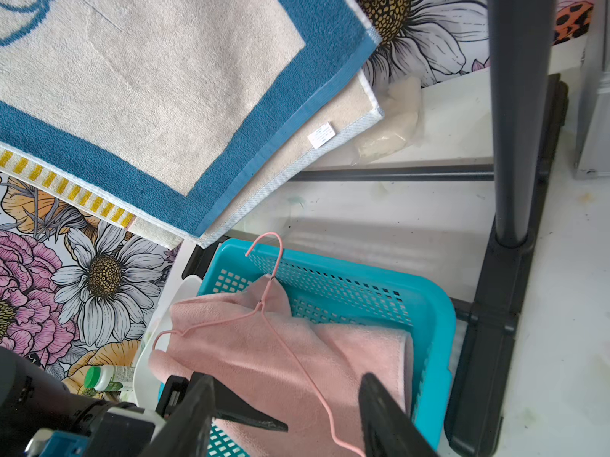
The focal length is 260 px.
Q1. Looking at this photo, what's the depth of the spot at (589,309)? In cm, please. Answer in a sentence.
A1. Measured from the camera, the spot at (589,309) is 25.0 cm away.

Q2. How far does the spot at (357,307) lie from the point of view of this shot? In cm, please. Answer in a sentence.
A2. In this image, the depth of the spot at (357,307) is roughly 34.6 cm.

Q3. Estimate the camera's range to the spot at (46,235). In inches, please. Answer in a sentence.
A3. Along the camera's viewing axis, the spot at (46,235) is 21.4 in out.

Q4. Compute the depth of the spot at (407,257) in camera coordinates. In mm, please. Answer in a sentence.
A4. The camera is separated from the spot at (407,257) by 359 mm.

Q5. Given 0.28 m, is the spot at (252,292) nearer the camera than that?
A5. No

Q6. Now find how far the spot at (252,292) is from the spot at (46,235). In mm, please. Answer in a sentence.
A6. As the crow flies, the spot at (46,235) to the spot at (252,292) is 534 mm.

